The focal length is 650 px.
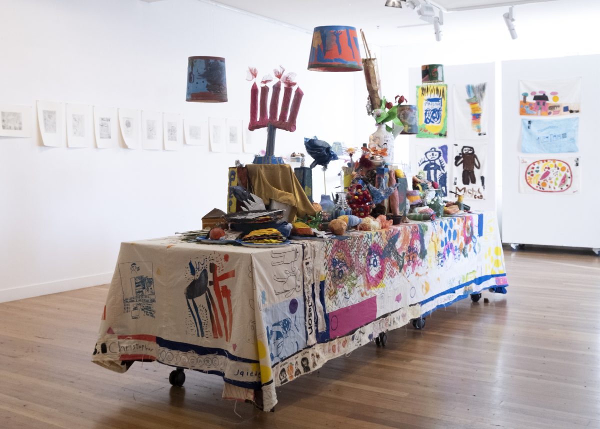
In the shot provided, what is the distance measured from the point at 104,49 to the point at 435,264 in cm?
373

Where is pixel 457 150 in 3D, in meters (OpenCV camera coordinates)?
(2.10, -0.85, 8.62)

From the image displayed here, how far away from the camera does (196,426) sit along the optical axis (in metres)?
2.73

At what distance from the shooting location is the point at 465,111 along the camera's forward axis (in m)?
8.57

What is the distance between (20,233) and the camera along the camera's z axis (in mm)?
5445

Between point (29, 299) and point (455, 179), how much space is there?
5.57 meters

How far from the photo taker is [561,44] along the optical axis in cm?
878

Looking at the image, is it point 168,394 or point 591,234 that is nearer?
point 168,394

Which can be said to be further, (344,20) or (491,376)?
(344,20)

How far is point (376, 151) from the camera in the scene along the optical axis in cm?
413

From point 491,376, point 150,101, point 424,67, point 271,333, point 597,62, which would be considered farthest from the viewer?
point 597,62

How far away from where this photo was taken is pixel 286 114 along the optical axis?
341 centimetres

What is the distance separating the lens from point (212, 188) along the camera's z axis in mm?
7359

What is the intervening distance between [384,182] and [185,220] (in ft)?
11.4

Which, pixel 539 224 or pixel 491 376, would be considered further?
pixel 539 224

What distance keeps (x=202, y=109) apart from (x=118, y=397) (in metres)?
4.53

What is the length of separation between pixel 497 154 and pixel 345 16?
3.09 meters

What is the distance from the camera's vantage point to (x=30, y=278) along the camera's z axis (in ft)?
18.2

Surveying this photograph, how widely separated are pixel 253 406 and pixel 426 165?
6439 millimetres

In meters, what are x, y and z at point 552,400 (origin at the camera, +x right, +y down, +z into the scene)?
(1.16, 0.86, 2.98)

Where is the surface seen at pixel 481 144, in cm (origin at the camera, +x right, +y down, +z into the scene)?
(239, -92, 852)

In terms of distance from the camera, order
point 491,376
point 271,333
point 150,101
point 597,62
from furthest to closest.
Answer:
point 597,62 > point 150,101 > point 491,376 > point 271,333

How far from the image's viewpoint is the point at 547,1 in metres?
6.86
